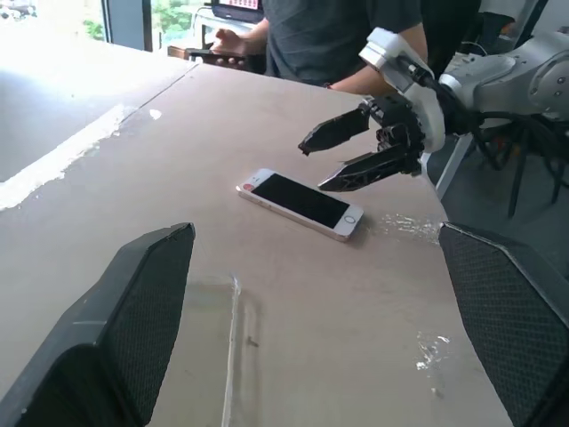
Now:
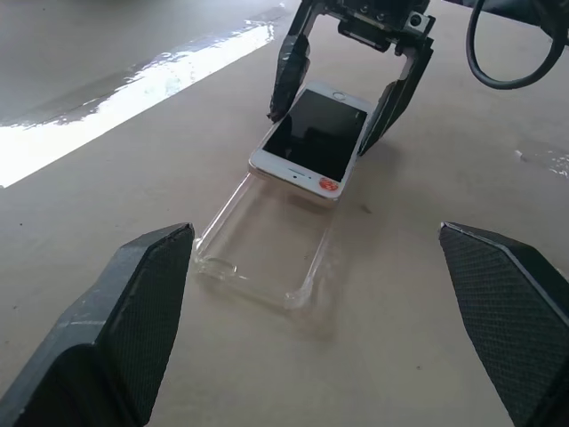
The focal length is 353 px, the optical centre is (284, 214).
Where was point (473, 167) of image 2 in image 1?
[336, 261]
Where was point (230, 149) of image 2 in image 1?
hidden
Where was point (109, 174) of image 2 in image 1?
out of view
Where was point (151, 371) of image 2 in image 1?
on the gripper
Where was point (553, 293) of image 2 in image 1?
on the gripper
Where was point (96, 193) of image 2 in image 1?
out of view
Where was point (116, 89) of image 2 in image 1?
out of view
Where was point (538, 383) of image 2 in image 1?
on the gripper
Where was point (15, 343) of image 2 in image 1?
out of view
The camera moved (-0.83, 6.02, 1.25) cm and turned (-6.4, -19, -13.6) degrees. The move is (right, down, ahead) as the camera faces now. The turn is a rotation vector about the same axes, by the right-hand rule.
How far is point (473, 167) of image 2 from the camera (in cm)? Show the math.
Match in image 1: (336, 261)
Lens distortion: small
Without the rotation = (336, 261) rotated by (6.4, 19, 13.6) degrees = (455, 251)
Parallax in y = 251 - 167 = 84 px
Pixels from centre = 251 - 214 = 37 px
Depth = (focal length * move down - pixels from centre * move ahead) / parallax = (353 * 6.02 - 37 * 1.25) / 84 = (2125.06 - 46.25) / 84 = 2078.81 / 84 = 24.7 cm
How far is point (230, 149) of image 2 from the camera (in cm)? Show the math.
Match in image 1: hidden, so can't triangulate
Depth by eye ~ 22.0 cm
